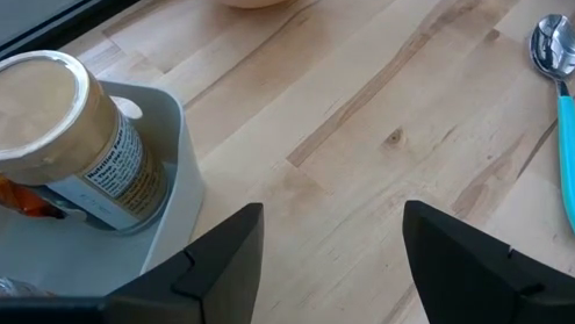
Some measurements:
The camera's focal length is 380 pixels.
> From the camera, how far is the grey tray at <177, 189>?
The camera is 204 mm from the grey tray at <177, 189>.
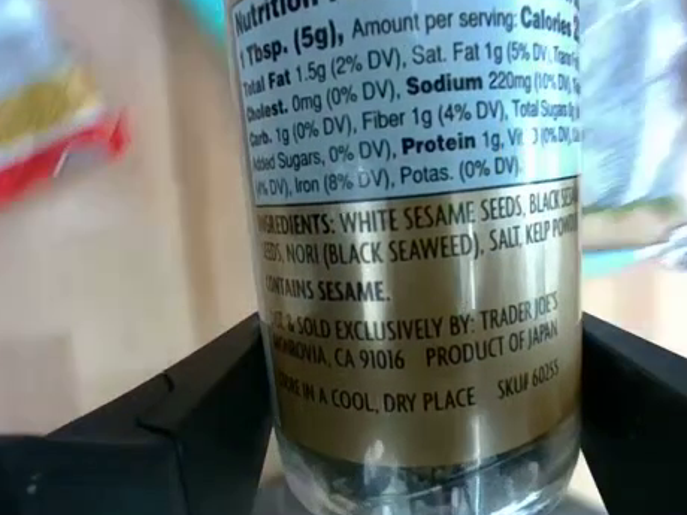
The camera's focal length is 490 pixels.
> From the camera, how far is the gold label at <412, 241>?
The camera is 66 mm from the gold label at <412, 241>.
